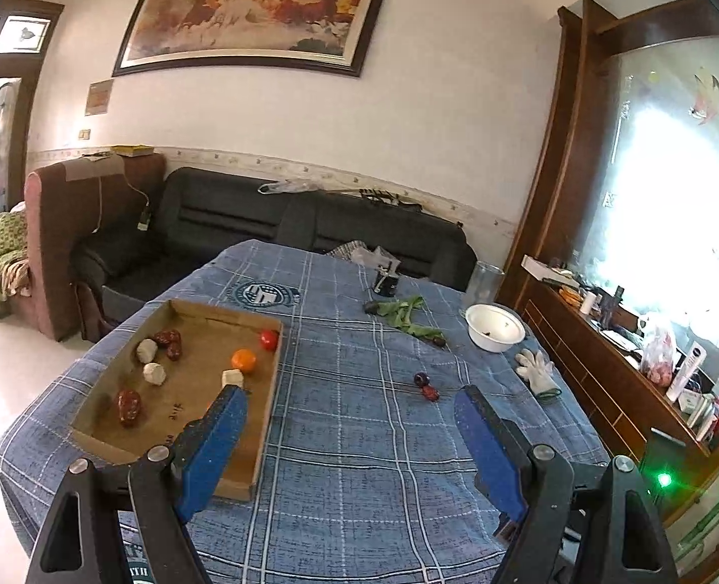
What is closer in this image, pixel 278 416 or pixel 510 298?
pixel 278 416

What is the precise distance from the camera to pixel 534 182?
55.20 inches

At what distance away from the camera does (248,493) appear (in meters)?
0.219

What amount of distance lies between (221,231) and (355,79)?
1.133 m

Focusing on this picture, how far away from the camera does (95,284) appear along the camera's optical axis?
1.066 meters

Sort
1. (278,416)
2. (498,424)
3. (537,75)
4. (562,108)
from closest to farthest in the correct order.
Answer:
(498,424)
(278,416)
(562,108)
(537,75)

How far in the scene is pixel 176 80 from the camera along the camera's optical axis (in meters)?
1.419

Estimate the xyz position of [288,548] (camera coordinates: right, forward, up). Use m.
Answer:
(-0.061, 0.197, -0.222)

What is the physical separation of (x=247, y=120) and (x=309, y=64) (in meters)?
0.496

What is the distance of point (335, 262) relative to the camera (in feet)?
2.942

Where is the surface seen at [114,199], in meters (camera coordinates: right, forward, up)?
(-1.276, 1.207, 0.505)

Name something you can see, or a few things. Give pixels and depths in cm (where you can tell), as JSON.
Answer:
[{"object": "glass jar", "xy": [487, 280]}, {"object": "white glove", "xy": [537, 368], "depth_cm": 59.4}, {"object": "blue checked tablecloth", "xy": [353, 444], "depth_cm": 34.1}, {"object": "small red fruit", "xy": [268, 339], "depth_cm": 45.4}, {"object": "wooden cabinet", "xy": [621, 383]}, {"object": "dark sofa", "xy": [252, 227], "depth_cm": 151.8}]

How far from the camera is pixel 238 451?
11.06 inches

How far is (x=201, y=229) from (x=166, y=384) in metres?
1.380

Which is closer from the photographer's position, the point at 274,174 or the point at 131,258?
the point at 131,258

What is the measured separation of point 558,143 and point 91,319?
256.3 centimetres

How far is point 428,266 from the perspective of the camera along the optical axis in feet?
5.218

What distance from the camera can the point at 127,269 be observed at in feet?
3.868
